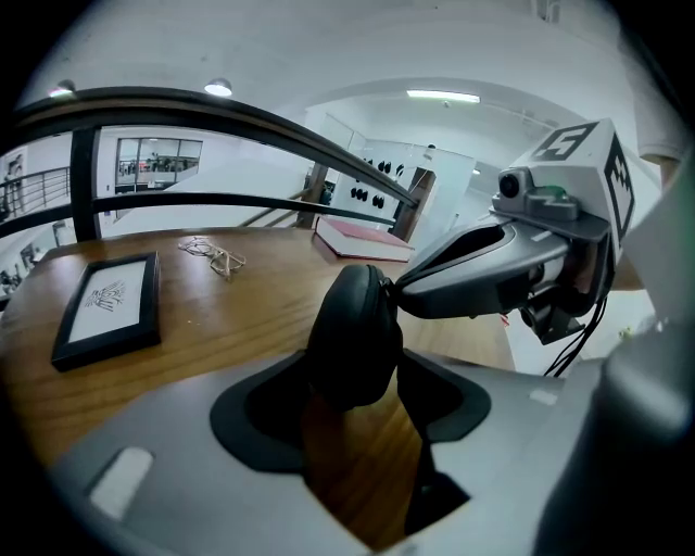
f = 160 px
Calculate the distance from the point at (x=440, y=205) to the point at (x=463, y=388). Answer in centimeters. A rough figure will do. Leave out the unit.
338
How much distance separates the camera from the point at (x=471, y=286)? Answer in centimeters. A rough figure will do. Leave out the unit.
7
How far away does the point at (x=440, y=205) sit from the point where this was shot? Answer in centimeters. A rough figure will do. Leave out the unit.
269
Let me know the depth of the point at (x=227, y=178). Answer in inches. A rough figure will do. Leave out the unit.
57
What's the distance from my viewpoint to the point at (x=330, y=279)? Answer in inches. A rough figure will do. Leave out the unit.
10
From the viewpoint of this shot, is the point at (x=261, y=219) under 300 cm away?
yep
